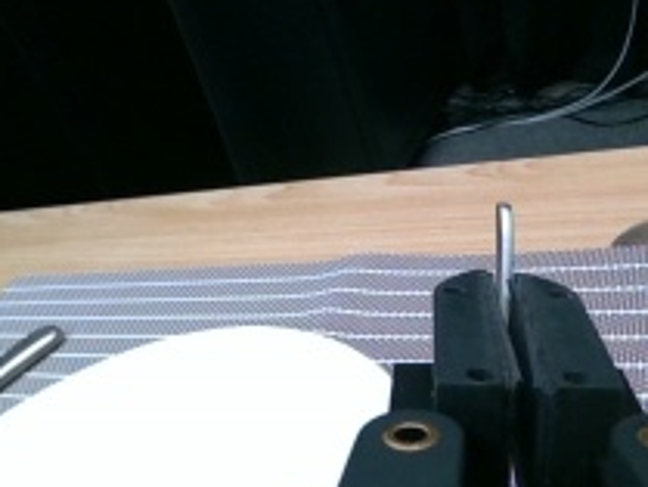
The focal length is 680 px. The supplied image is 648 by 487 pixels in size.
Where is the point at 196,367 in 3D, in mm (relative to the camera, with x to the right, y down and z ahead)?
(-46, 46, 258)

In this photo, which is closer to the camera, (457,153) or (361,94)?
(361,94)

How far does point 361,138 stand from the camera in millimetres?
1486

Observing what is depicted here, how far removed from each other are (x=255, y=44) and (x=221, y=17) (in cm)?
8.9

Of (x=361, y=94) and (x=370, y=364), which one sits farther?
(x=361, y=94)

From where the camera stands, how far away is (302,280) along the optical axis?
307mm

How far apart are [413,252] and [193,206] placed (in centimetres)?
17.4

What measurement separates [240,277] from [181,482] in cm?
12.1

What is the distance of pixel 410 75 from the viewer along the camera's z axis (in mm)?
1685

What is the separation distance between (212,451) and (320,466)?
4.4 cm

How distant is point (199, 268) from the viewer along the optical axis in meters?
0.35

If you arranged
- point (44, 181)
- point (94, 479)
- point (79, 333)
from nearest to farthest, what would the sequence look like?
point (94, 479)
point (79, 333)
point (44, 181)

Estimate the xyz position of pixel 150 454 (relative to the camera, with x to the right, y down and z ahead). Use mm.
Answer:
(-59, 73, 242)

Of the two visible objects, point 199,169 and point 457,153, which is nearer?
point 199,169

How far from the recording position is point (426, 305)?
259 millimetres

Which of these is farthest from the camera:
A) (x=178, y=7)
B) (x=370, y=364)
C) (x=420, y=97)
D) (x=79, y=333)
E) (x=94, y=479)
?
(x=420, y=97)

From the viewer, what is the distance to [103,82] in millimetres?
1399

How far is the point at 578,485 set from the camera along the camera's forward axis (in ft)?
0.23

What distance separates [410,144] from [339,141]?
25.4 cm

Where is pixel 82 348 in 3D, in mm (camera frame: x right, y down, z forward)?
(-108, 49, 326)

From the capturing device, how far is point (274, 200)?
39.2 cm

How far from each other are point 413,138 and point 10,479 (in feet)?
5.02

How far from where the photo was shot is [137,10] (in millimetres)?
1284
